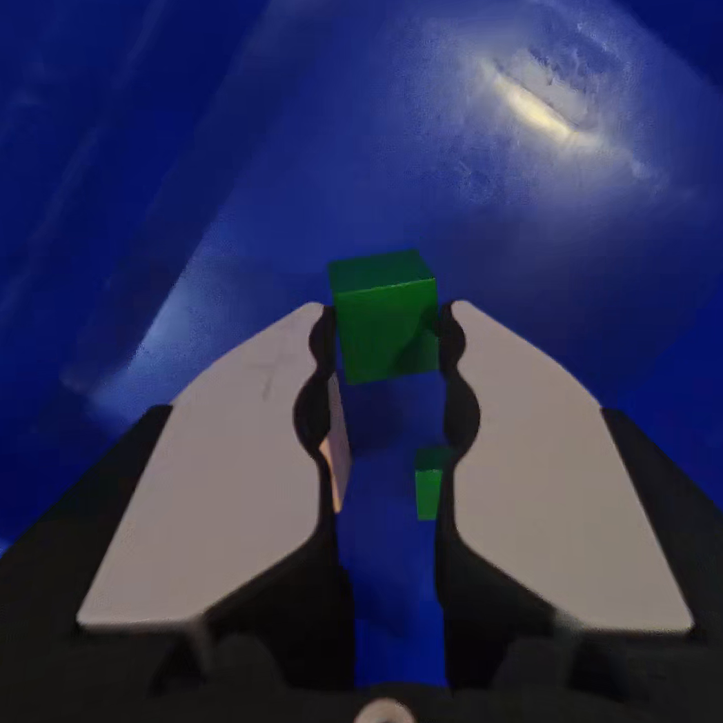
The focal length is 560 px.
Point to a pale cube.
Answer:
(339, 457)

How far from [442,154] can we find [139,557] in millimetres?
162

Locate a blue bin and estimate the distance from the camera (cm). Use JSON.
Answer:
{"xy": [482, 119], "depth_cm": 18.5}

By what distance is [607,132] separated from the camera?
18.2cm

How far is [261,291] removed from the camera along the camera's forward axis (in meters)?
0.207

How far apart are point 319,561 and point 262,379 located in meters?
0.038

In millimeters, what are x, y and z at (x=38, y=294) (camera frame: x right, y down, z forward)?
(-96, -20, 173)

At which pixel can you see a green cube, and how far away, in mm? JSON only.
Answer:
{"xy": [381, 313], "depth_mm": 136}

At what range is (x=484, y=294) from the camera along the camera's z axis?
201mm

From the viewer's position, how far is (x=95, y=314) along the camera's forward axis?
21.2 cm

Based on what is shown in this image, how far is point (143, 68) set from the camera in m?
0.150

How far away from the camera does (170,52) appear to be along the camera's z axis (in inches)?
6.11

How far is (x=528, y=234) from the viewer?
0.193 meters

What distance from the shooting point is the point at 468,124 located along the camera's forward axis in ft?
0.608

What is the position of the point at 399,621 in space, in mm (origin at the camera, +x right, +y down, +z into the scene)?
(18, 112, 241)

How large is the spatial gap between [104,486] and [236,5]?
15.2 cm
